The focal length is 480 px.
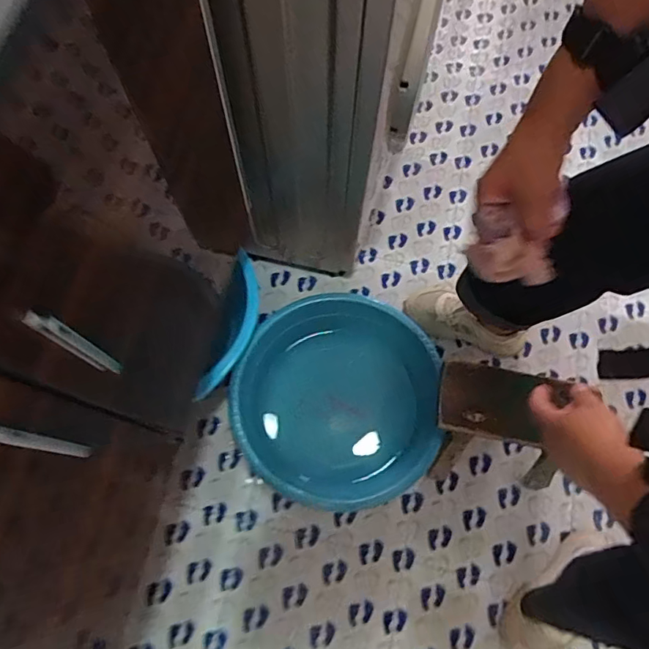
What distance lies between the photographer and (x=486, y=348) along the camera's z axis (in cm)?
101.9

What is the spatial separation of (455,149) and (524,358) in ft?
1.815

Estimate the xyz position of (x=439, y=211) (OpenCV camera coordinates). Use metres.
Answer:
(0.277, -0.272, 1.156)

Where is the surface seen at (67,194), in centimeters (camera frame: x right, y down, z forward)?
(-57.9, -29.3, 108.7)

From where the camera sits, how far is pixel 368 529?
89.8cm

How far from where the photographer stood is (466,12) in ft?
4.565

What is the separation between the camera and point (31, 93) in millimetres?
1057

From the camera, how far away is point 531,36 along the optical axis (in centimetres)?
139.3

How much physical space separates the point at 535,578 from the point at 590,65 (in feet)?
2.776

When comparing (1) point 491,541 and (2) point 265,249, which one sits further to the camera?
(2) point 265,249

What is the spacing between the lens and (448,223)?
113.8 centimetres

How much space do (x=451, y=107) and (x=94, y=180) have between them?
91.9 centimetres

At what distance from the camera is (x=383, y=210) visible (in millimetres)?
1142

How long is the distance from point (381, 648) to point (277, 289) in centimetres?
71.2

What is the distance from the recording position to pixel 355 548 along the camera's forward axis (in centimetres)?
88.7

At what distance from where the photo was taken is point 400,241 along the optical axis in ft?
3.686

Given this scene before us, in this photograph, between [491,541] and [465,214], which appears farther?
[465,214]

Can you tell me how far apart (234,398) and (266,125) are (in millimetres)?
474

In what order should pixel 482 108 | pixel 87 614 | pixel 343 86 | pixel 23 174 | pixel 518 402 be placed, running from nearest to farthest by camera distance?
1. pixel 343 86
2. pixel 518 402
3. pixel 87 614
4. pixel 23 174
5. pixel 482 108

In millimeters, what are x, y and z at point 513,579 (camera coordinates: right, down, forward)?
(340, 459, 869)

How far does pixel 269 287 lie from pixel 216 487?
0.433m

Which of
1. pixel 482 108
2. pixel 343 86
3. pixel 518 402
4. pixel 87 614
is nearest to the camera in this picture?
pixel 343 86

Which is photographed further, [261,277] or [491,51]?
[491,51]
